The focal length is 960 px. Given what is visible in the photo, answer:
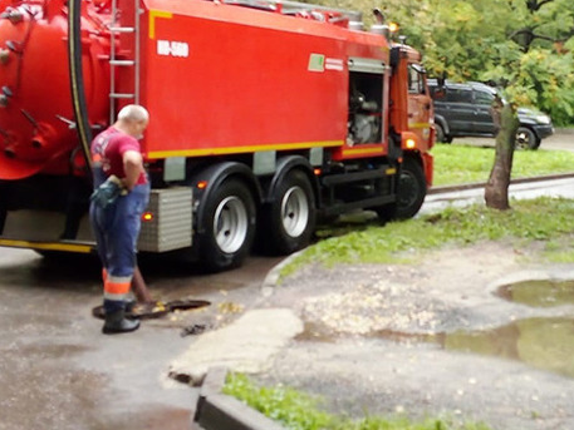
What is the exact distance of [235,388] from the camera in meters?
5.75

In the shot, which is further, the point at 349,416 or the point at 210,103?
the point at 210,103

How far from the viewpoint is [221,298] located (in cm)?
920

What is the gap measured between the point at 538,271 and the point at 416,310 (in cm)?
234

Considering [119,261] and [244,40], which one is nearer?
[119,261]

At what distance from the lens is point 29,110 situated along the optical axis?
9203 millimetres

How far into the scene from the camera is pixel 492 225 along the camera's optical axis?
12.4 metres

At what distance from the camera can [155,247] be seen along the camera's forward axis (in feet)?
30.2

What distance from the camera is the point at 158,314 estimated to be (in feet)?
27.5

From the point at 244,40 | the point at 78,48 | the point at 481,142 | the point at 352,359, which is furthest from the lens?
the point at 481,142

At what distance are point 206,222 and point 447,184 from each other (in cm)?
1044

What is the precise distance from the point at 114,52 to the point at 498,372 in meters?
4.92

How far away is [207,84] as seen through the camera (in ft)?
32.5

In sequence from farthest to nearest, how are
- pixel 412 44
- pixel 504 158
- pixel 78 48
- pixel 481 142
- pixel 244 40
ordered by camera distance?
pixel 481 142
pixel 412 44
pixel 504 158
pixel 244 40
pixel 78 48

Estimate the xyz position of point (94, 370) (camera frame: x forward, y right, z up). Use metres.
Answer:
(6.77, -1.32, -1.07)

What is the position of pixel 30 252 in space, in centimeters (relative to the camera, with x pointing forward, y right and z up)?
(1200, -312, -45)

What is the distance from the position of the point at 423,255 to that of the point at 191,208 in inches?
106

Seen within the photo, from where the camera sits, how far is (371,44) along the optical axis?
13395 millimetres

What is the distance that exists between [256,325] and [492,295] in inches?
93.5

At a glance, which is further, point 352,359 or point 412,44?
point 412,44

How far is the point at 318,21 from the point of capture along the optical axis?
12.2 m

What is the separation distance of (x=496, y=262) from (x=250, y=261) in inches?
114

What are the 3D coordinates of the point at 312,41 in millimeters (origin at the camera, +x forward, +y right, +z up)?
(11762, 309, 2145)
